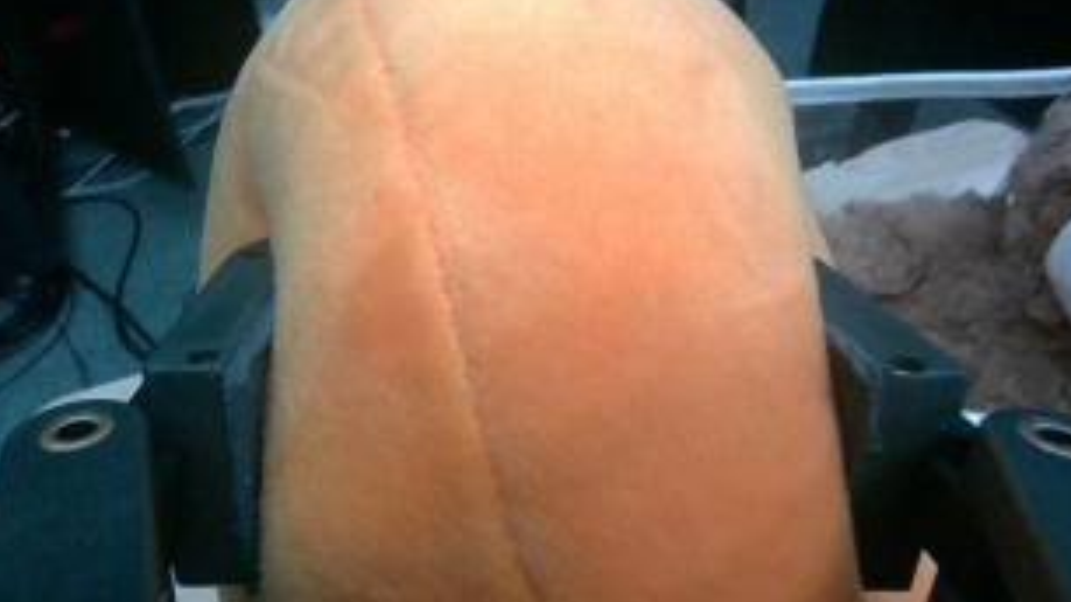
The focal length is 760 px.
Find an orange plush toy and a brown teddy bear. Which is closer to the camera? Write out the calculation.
Orange plush toy: pixel (558, 519), depth: about 6.8 cm
Brown teddy bear: pixel (1034, 274), depth: about 27.9 cm
Compare the depths: 6.8 < 27.9
Answer: orange plush toy
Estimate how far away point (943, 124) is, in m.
1.618
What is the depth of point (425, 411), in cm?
7.0
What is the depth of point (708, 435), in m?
0.070
